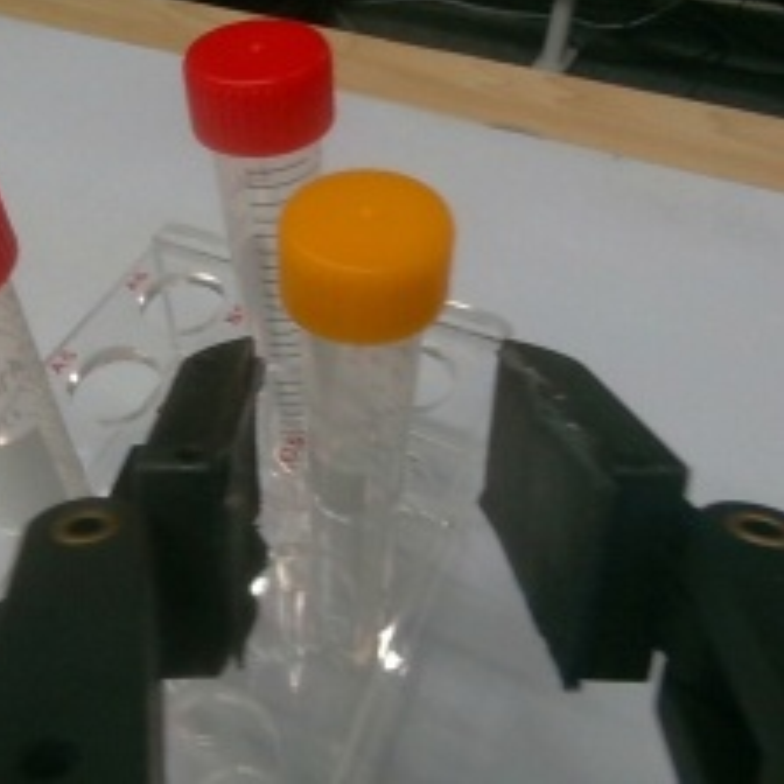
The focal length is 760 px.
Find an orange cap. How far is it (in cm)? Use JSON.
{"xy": [365, 218], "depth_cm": 8.7}
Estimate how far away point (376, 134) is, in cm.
32.2
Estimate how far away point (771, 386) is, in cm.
22.4
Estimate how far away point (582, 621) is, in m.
0.076
